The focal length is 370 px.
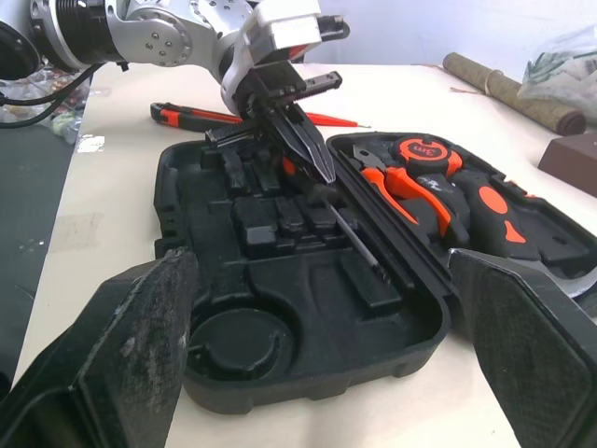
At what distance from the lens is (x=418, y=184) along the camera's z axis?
31.7 cm

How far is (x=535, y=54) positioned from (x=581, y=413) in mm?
657

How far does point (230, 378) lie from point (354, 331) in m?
0.068

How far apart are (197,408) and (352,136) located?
0.285m

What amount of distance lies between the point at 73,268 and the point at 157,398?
0.204 meters

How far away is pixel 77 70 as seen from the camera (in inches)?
13.13

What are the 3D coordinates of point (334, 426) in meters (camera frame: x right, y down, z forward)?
(0.017, 0.093, 0.167)

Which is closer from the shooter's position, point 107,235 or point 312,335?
point 312,335

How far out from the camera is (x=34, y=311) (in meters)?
0.207

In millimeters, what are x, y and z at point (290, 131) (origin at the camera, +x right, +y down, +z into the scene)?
(-5, -71, 284)

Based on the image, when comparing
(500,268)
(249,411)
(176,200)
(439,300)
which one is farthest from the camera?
(176,200)

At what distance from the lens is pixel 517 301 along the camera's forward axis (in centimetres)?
7.0

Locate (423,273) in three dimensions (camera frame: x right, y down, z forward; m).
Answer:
(0.075, 0.029, 0.216)

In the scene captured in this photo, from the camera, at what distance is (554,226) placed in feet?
0.905

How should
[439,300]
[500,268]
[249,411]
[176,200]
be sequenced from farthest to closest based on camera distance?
[176,200]
[439,300]
[249,411]
[500,268]

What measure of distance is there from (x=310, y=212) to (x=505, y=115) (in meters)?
0.481

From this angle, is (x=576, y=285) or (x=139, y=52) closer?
(x=576, y=285)

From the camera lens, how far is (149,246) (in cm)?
25.6

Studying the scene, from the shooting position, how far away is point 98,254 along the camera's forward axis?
247mm

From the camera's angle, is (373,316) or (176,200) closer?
(373,316)

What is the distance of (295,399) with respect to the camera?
0.176 m

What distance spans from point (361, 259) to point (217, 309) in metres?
0.094

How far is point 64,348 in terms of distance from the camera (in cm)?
5.6
